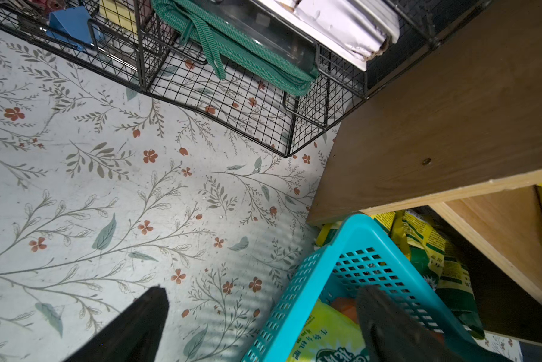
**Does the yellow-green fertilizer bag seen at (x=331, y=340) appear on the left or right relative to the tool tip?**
right

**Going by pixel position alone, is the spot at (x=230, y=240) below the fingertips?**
no

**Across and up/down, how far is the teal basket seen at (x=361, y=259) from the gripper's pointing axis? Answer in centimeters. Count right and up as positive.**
[12.3, -10.2]

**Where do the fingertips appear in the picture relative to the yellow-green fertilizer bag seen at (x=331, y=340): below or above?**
above

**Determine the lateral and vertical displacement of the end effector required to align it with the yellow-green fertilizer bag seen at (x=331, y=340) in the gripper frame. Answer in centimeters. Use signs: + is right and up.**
[6.8, -12.4]

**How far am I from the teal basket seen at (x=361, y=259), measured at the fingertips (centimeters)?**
19.8

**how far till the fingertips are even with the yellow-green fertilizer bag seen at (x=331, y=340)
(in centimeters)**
4.5

